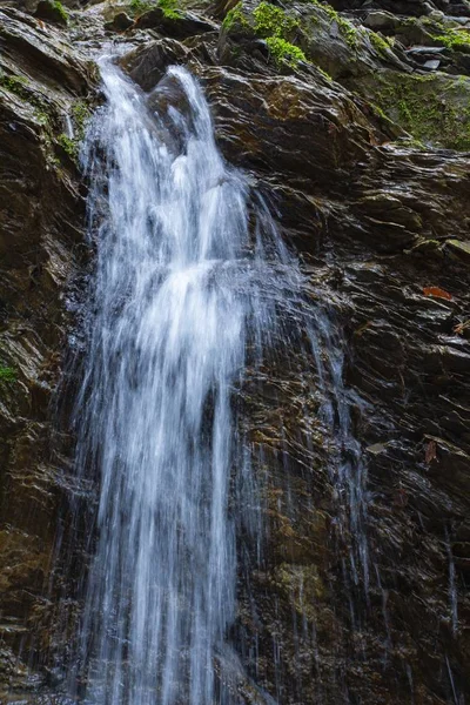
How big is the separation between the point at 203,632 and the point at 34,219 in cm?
395

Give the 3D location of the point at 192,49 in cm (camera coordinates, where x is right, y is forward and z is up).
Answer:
(-69, 883, 487)

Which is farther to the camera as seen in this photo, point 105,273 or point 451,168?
point 451,168

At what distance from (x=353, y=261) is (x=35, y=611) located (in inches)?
173

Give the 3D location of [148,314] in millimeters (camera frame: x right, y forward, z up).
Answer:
(-840, 5336, 371)

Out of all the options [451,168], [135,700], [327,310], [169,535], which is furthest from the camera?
[451,168]

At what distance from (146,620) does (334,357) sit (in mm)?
2712

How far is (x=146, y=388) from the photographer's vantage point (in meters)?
4.87

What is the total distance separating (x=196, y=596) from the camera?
4.09 m

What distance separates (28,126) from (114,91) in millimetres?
2743

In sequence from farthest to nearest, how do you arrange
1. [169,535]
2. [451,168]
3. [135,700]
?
[451,168]
[169,535]
[135,700]

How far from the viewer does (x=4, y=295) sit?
4953 millimetres

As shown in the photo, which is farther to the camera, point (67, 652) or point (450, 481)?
point (450, 481)

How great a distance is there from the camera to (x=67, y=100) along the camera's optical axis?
22.2ft

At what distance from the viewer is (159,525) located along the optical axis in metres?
4.30

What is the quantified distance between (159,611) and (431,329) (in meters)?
3.44

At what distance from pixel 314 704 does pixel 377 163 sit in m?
5.74

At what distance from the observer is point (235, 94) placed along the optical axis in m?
7.50

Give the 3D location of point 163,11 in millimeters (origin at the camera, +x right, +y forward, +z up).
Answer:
(-1305, 10078, 6268)

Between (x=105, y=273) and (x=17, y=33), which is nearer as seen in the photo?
(x=105, y=273)

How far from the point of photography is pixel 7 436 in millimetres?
4328

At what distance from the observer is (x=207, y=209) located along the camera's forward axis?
6520 mm

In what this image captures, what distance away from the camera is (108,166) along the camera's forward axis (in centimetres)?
650
